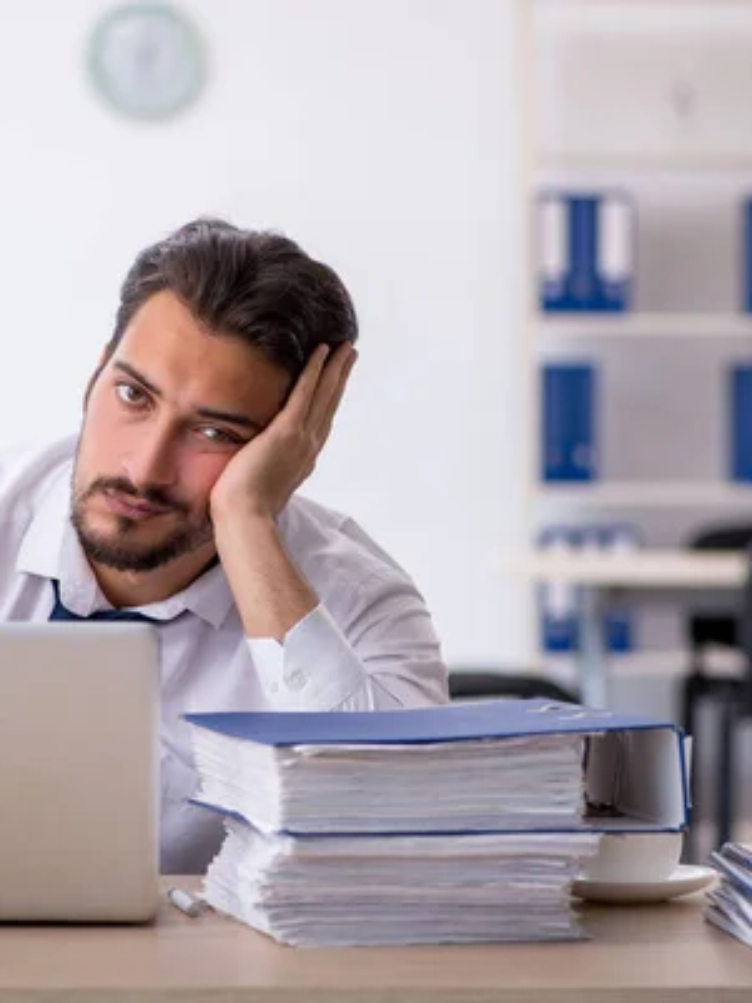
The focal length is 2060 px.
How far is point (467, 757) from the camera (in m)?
1.35
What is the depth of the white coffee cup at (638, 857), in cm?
138.8
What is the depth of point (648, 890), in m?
1.39
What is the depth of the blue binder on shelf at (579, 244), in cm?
518.0
